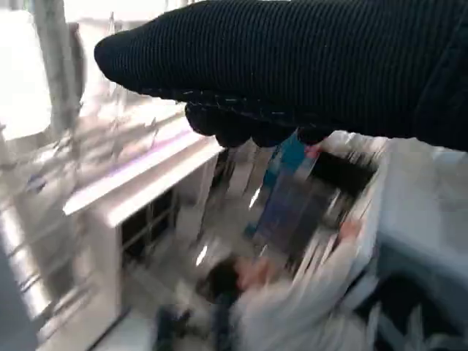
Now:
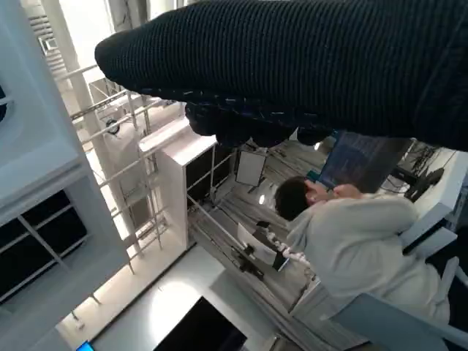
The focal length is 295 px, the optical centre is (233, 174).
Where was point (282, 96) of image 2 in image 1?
on the gripper
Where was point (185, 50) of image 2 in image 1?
on the gripper
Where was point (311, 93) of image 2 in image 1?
on the gripper
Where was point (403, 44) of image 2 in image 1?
on the gripper
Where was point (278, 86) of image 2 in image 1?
on the gripper
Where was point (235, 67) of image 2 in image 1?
on the gripper
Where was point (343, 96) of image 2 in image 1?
on the gripper
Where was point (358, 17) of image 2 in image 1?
on the gripper
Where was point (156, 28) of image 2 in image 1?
on the gripper
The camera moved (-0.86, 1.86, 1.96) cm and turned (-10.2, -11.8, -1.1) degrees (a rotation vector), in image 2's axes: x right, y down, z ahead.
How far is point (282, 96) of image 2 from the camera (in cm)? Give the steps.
In image 1: it moves with the camera, so can't triangulate
Depth ≈ 6.6 cm
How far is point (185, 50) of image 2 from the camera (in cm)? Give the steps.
In image 1: it moves with the camera, so can't triangulate
Depth ≈ 7.2 cm
